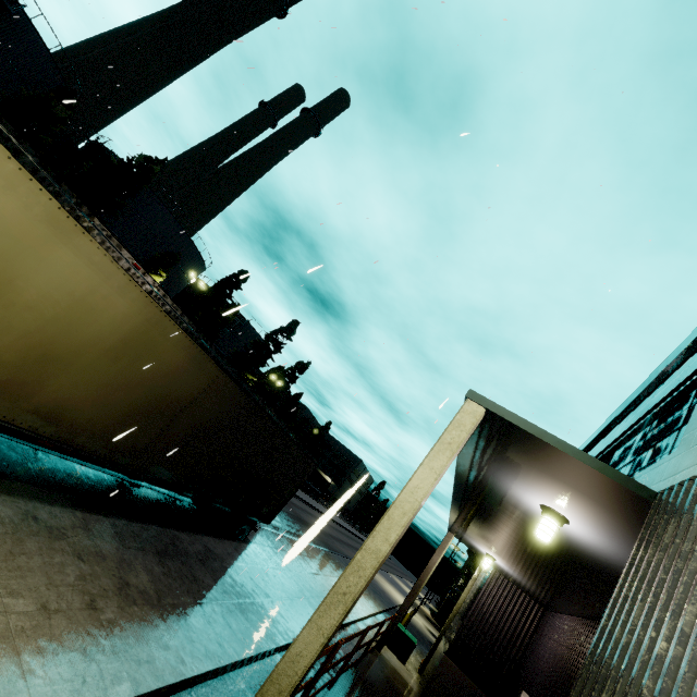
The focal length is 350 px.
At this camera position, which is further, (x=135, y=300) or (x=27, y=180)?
(x=135, y=300)

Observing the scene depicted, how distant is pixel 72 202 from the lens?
4.18 metres

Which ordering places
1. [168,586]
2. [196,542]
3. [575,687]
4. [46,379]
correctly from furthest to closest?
[196,542]
[168,586]
[46,379]
[575,687]

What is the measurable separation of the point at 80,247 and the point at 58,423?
8.98ft

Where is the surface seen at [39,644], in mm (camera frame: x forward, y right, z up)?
(3717, -3293, -3153)

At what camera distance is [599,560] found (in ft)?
17.7

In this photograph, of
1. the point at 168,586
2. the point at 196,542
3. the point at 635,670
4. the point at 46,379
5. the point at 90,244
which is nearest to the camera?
the point at 635,670

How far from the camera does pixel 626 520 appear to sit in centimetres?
395

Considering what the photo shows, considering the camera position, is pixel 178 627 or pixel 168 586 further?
pixel 168 586

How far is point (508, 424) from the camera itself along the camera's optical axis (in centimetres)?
417

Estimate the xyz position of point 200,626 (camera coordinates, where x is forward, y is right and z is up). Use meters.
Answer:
(6.13, -2.60, -4.89)

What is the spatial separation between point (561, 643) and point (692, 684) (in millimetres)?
11052

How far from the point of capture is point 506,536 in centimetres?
826

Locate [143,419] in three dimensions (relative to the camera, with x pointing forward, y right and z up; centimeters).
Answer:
(643, -379, -132)

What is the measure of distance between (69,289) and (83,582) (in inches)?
161

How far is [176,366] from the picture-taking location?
6.43 m

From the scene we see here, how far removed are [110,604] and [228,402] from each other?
3.91m

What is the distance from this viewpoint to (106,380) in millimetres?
5539

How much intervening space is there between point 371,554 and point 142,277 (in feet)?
16.0

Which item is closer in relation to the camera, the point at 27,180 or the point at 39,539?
the point at 27,180

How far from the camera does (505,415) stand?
4.13m

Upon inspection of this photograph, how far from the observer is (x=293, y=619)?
31.6 feet

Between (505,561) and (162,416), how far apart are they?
34.9 feet
